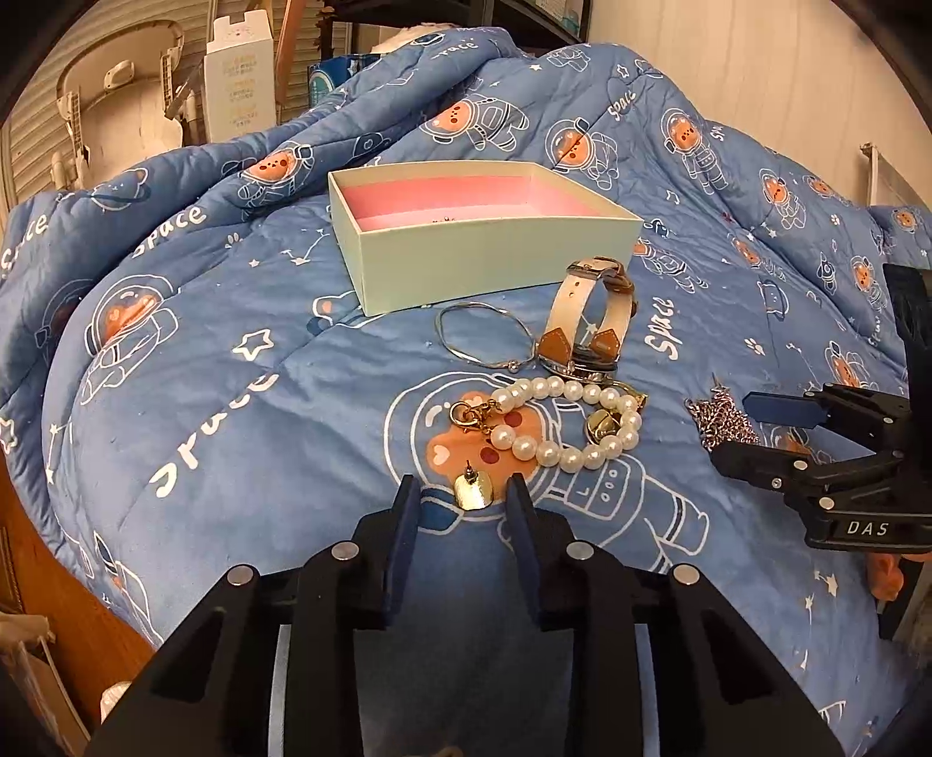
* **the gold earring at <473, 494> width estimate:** 1.5 cm.
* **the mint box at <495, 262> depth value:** 19.3 cm.
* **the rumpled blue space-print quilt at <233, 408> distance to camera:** 12.7 cm.
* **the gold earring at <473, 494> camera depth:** 11.8 cm.
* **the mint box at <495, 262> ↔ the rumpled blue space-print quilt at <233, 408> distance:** 15.4 cm.
